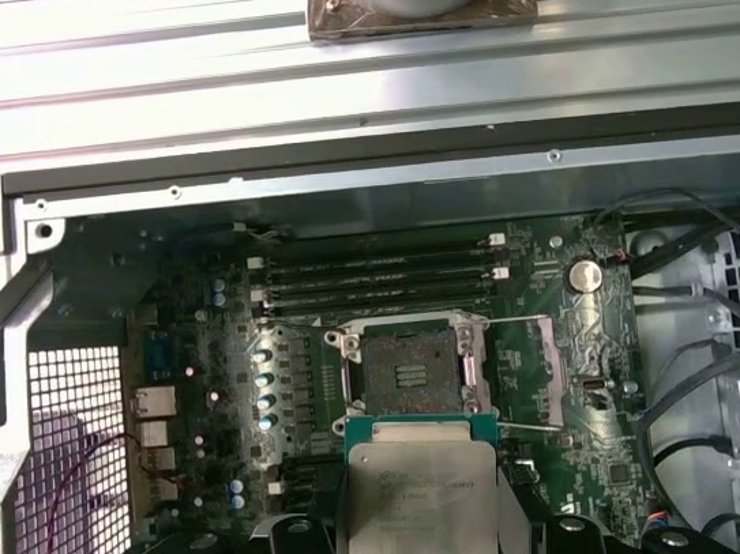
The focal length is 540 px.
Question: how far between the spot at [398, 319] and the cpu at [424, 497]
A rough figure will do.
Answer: Around 19 cm

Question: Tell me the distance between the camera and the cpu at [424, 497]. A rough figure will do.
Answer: Around 16 cm

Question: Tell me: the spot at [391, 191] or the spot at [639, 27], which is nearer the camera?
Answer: The spot at [391, 191]

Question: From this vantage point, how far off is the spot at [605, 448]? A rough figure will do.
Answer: Around 32 cm

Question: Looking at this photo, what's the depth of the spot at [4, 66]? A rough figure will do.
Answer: Around 39 cm

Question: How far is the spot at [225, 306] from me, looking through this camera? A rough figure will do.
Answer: Around 35 cm

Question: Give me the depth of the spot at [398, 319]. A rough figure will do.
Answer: Around 34 cm

